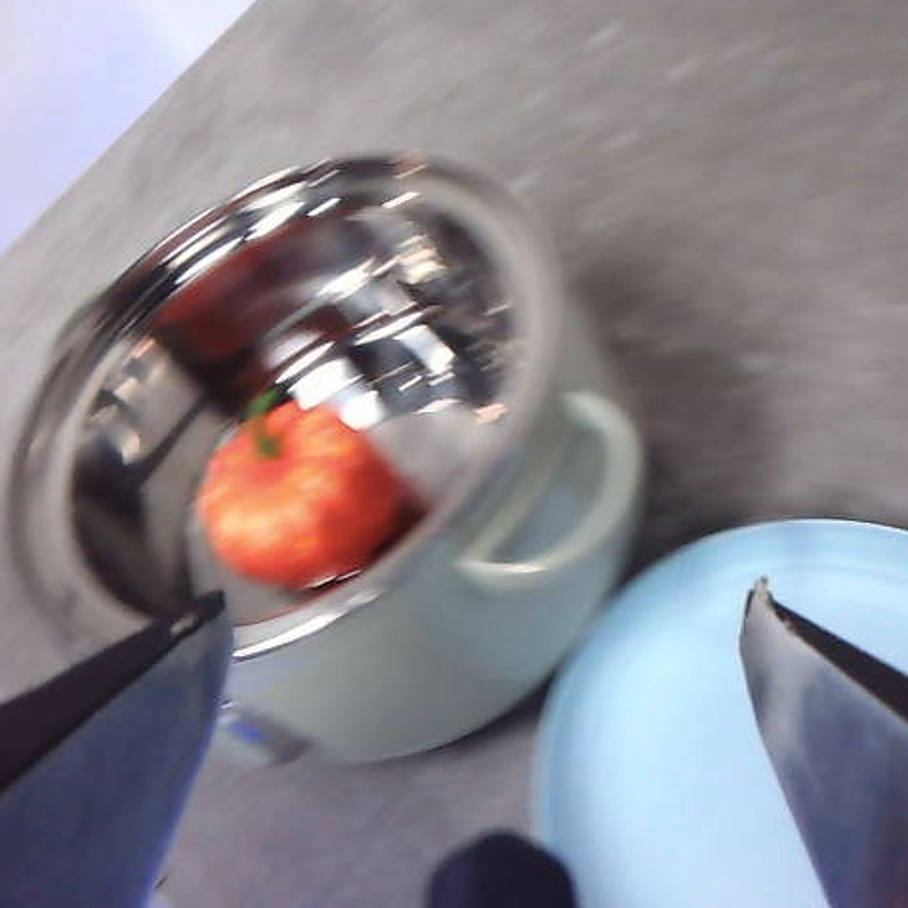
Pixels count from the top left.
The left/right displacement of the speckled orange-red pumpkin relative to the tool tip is 2.9 in to the left.
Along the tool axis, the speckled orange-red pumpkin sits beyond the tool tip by 7.5 in.
